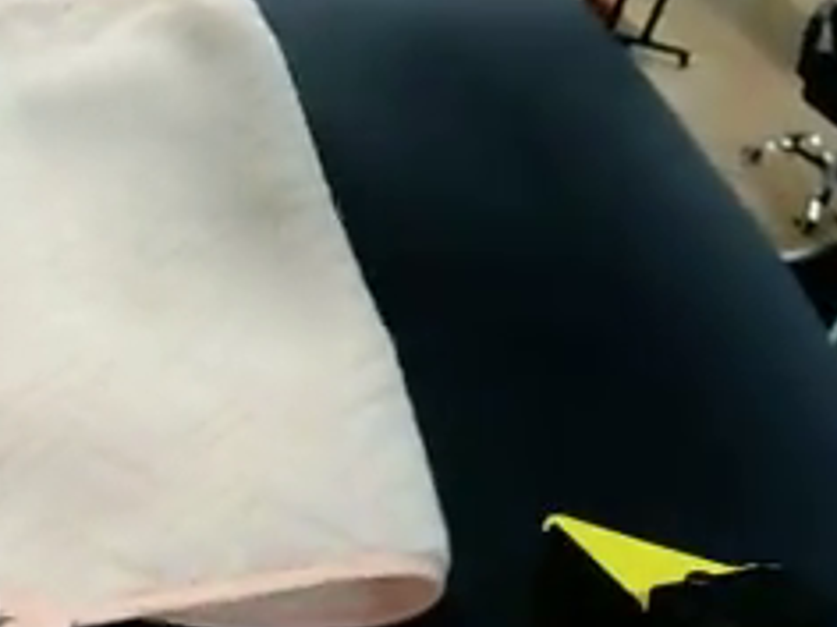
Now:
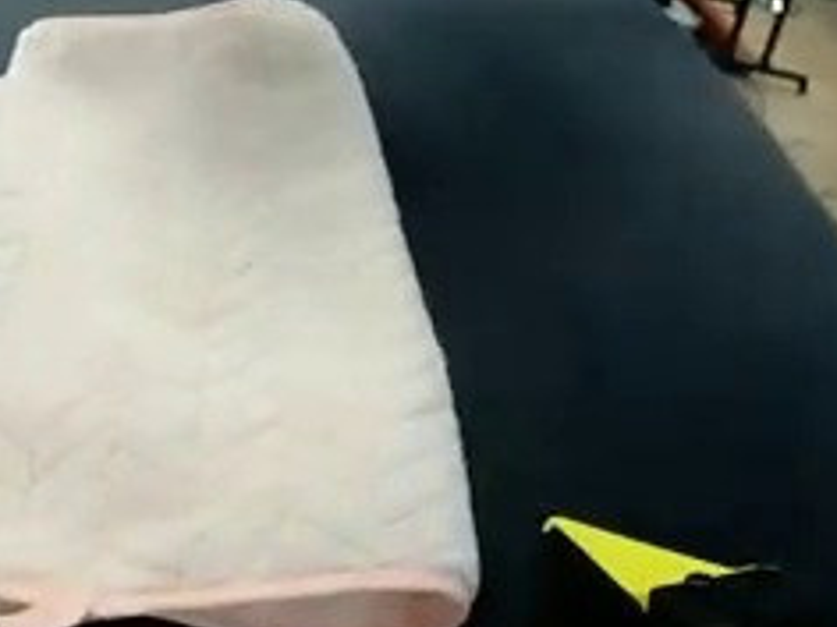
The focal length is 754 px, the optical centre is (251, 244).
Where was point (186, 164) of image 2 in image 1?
[111, 143]
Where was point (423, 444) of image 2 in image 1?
[383, 430]
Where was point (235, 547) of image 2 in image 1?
[215, 542]
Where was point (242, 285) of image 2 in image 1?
[184, 269]
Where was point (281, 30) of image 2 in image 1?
[201, 3]
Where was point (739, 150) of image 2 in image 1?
[654, 134]
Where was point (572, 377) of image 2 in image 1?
[505, 354]
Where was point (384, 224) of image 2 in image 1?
[319, 205]
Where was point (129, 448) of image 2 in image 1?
[88, 444]
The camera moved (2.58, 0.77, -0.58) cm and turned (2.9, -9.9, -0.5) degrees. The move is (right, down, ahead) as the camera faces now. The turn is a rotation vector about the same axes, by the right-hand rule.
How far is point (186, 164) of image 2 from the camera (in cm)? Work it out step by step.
In image 1: (111, 143)
Lens distortion: small
Without the rotation = (111, 143) rotated by (-2.9, 9.9, 0.5) degrees = (244, 182)
Disparity in x = 244 - 186 = 58 px
Pixels from centre = 244 - 251 = -7 px
Depth = (focal length × move right - pixels from centre × move ahead) / disparity = (754 × 2.58 - (-7) × (-0.58)) / 58 = (1945.32 - 4.06) / 58 = 1941.26 / 58 = 33.5 cm
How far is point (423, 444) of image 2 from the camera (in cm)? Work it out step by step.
In image 1: (383, 430)
Lens distortion: too large to triangulate
Depth by eye ≈ 21.2 cm
